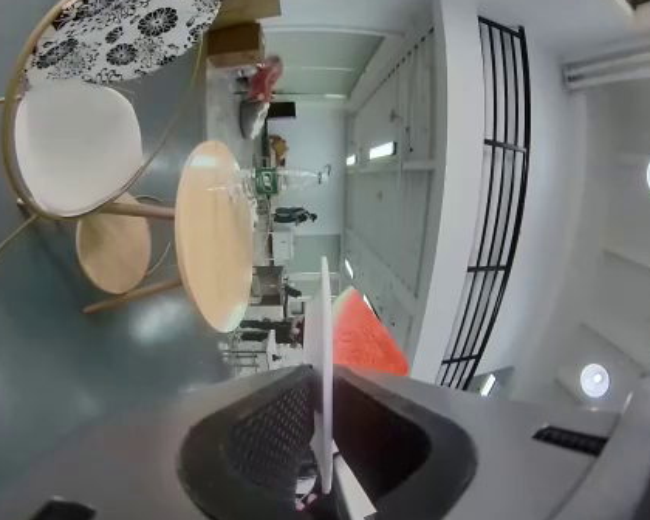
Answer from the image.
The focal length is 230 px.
Prompt: Going by depth from the camera, is the watermelon at pixel 366,338 the nearer one relative to the table at pixel 214,236? Return a boolean.
Response: True

Prompt: Which lies at the greater depth: the surface at 240,107 or the surface at 215,246?
Response: The surface at 240,107.

Prompt: Depth of the surface at 228,181 from the viewer?
Response: 2.2 ft.

